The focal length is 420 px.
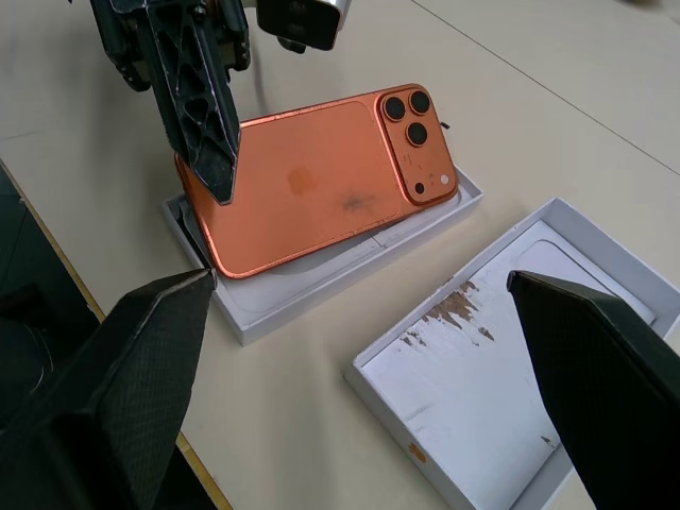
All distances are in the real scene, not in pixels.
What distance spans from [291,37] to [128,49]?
0.085 metres

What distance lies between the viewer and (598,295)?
7.5cm

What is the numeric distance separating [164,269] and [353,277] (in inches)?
4.51

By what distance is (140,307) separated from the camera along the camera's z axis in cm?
7.0

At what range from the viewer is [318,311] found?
24.9 cm

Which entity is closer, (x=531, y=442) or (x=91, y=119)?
(x=531, y=442)

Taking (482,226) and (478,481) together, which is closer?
(478,481)

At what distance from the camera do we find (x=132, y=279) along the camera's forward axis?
9.80 inches

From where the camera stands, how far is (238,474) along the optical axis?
0.203 meters

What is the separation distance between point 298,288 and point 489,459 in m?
0.136

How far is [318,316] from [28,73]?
0.315m

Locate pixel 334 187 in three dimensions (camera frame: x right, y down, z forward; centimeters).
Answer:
(0.0, -3.9, 24.8)

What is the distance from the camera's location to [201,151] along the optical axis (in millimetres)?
167

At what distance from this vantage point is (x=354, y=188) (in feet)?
0.827

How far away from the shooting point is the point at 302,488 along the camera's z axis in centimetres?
20.2

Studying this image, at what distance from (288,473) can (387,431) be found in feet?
0.177

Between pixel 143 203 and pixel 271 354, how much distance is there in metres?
0.137

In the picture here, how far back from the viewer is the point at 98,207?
276mm

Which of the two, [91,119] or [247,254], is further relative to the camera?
[91,119]

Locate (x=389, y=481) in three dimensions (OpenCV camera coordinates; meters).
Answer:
(0.027, 0.112, 0.206)

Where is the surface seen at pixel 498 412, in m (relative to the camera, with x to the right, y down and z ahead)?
(0.088, 0.085, 0.224)
